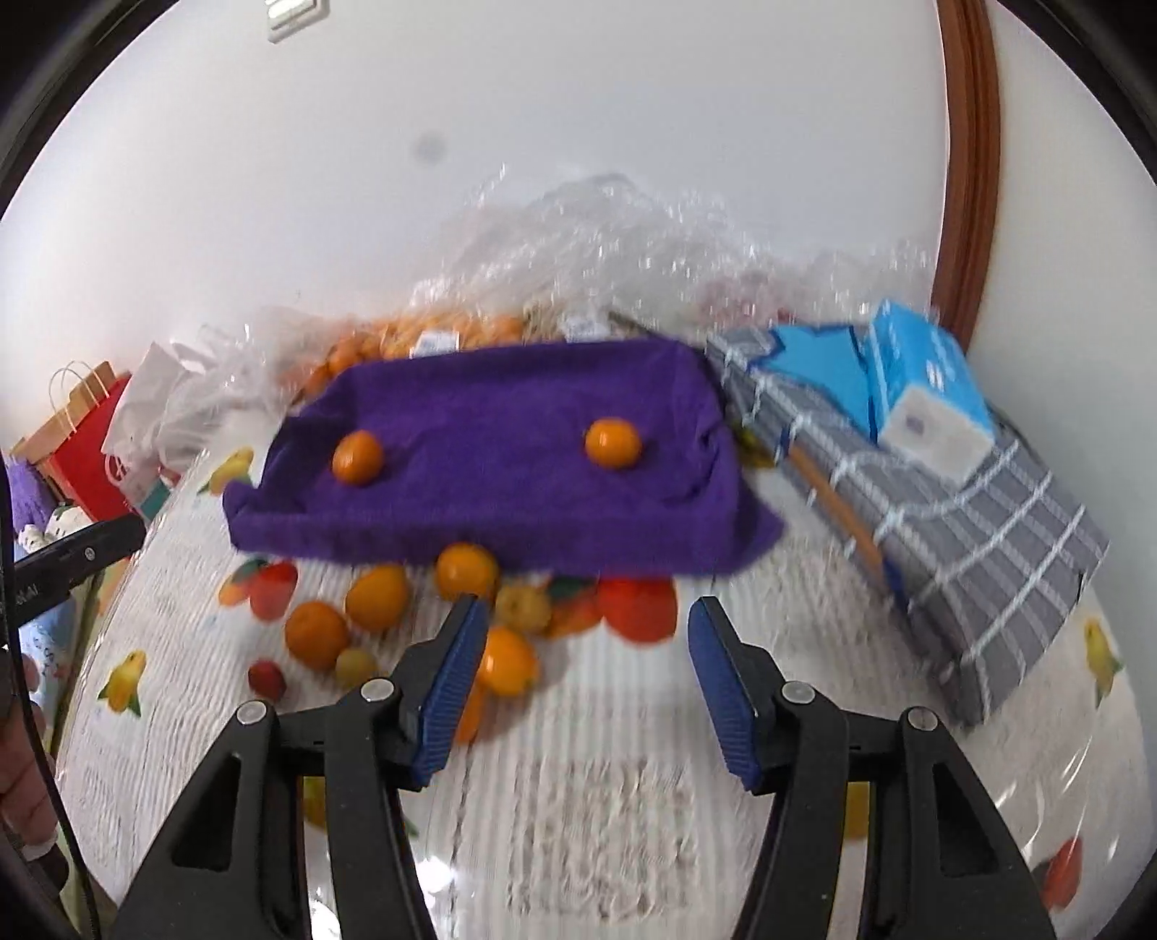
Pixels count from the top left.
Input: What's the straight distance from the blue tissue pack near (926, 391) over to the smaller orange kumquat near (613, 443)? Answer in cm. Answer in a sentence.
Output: As the crow flies, the blue tissue pack near (926, 391) to the smaller orange kumquat near (613, 443) is 21 cm.
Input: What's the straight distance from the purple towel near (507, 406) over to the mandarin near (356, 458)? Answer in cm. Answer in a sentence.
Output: As the crow flies, the purple towel near (507, 406) to the mandarin near (356, 458) is 13 cm.
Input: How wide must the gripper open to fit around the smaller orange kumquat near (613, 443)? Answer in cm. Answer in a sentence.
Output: The estimated width of the smaller orange kumquat near (613, 443) is 4 cm.
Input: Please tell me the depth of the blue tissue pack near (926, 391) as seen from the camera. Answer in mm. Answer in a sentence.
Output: The blue tissue pack near (926, 391) sits 219 mm from the camera.
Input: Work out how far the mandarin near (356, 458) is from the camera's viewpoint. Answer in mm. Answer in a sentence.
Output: The z-distance from the camera to the mandarin near (356, 458) is 293 mm.
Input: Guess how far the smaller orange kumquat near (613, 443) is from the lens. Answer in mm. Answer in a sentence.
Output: Relative to the camera, the smaller orange kumquat near (613, 443) sits at a depth of 283 mm.
